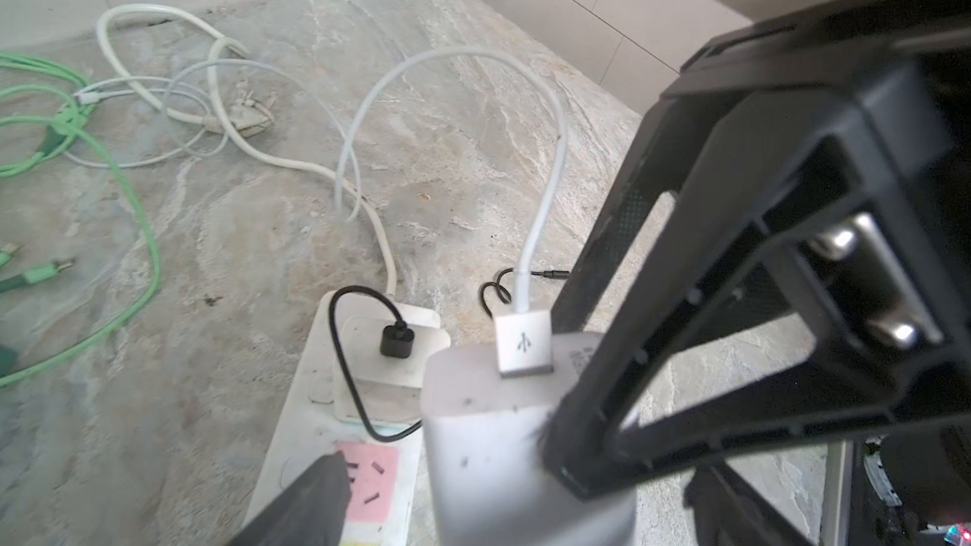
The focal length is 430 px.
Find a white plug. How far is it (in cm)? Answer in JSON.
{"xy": [522, 329], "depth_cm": 10.7}
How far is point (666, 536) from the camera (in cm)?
27.6
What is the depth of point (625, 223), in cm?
12.8
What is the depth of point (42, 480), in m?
0.205
